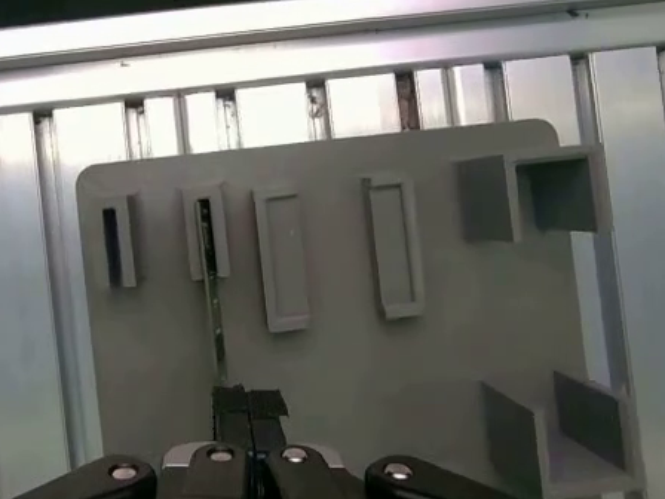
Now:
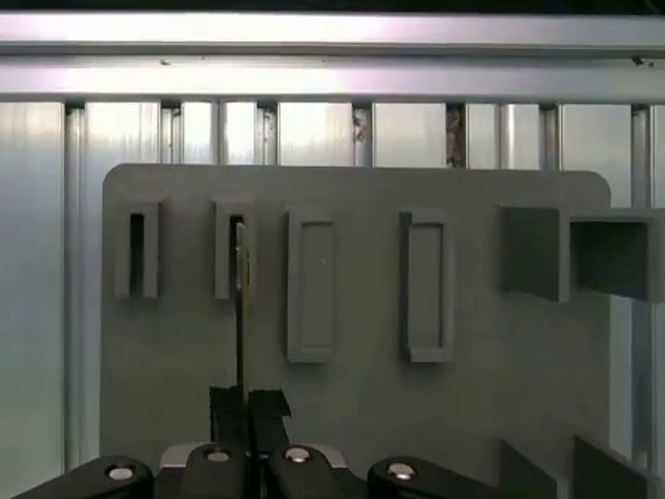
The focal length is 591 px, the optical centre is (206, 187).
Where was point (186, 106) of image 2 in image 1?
[148, 103]
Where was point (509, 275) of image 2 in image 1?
[471, 226]
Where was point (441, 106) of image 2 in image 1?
[390, 76]
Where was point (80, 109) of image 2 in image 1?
[49, 117]
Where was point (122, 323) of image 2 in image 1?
[109, 314]
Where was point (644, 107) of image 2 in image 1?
[584, 56]
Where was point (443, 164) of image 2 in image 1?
[397, 129]
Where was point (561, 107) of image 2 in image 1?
[505, 64]
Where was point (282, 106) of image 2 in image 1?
[239, 92]
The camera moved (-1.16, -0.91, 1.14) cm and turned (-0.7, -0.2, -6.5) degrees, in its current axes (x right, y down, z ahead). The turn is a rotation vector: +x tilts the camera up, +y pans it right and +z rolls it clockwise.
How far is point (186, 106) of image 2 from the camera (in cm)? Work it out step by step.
Match in image 1: (148, 103)
Lens distortion: small
With the camera's turn undone = (148, 103) rotated by (0.7, 0.2, 6.5) degrees = (160, 90)
Disparity in x = 160 − 186 = -26 px
Pixels from centre = 160 − 206 = -46 px
Depth = (focal length × move right − pixels from centre × move ahead) / disparity = (591 × (-1.16) − (-46) × 1.14) / (-26) = (-685.56 − (-52.44)) / (-26) = -633.12 / (-26) = 24.4 cm
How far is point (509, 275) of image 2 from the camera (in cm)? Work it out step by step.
Match in image 1: (471, 226)
Lens distortion: small
With the camera's turn undone = (471, 226) rotated by (0.7, 0.2, 6.5) degrees = (467, 249)
Disparity in x = 467 − 509 = -42 px
Pixels from centre = 467 − 206 = 261 px
Depth = (focal length × move right − pixels from centre × move ahead) / disparity = (591 × (-1.16) − 261 × 1.14) / (-42) = (-685.56 − 297.54) / (-42) = -983.1 / (-42) = 23.4 cm
